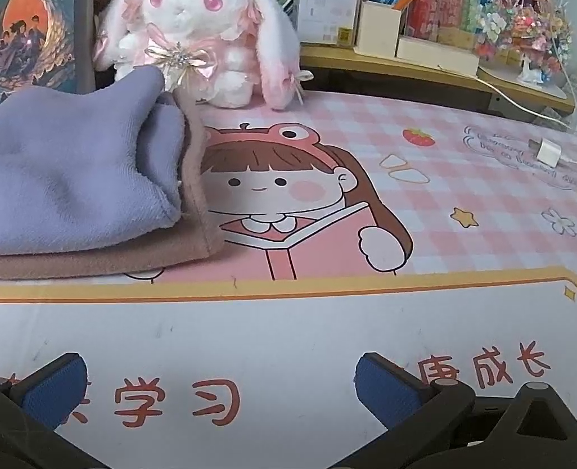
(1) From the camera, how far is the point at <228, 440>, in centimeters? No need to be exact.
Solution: 17 cm
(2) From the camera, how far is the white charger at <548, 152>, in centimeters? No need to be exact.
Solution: 44 cm
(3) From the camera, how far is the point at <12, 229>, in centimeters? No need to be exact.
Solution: 20 cm
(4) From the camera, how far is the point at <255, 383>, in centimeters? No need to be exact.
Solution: 20 cm
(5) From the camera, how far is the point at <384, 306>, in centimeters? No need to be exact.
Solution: 25 cm
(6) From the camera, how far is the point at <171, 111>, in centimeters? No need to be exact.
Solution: 30 cm
